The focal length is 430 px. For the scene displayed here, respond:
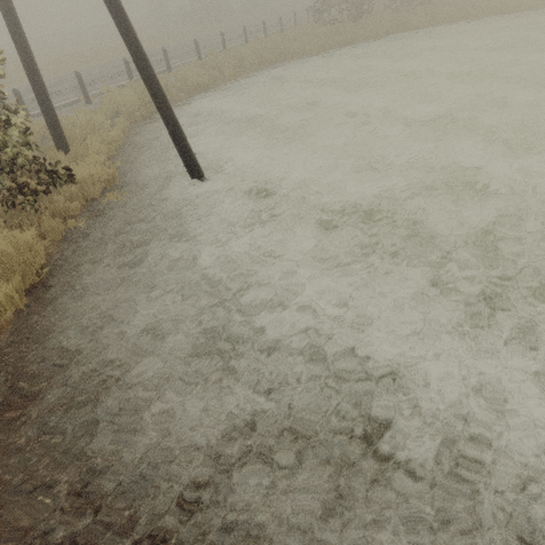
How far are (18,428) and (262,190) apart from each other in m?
5.50

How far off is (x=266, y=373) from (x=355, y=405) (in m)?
0.94

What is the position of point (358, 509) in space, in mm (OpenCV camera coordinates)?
(611, 1674, 2865)

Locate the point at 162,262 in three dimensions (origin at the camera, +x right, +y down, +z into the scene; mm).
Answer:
(-1551, -121, 6228)

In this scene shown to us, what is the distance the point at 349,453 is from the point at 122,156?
31.7 ft

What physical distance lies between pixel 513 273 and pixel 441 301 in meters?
1.07

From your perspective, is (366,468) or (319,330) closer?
(366,468)

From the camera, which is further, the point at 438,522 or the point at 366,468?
the point at 366,468

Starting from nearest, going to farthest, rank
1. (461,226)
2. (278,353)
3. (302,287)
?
(278,353)
(302,287)
(461,226)

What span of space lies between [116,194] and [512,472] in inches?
317

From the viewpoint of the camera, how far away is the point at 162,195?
839cm

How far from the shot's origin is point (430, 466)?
3.05 m

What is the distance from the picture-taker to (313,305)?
4944 millimetres

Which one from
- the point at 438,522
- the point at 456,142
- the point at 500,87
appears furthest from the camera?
the point at 500,87

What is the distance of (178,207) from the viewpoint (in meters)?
7.82

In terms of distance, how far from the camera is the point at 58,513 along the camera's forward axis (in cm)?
316

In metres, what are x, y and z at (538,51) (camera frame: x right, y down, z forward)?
(10.01, -8.22, 16.06)

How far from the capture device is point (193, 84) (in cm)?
1665

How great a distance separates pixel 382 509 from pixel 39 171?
6.85 meters

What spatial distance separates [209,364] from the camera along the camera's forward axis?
4325 millimetres

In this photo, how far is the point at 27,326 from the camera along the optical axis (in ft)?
17.3

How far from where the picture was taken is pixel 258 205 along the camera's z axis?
24.8 feet

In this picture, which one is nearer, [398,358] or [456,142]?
[398,358]
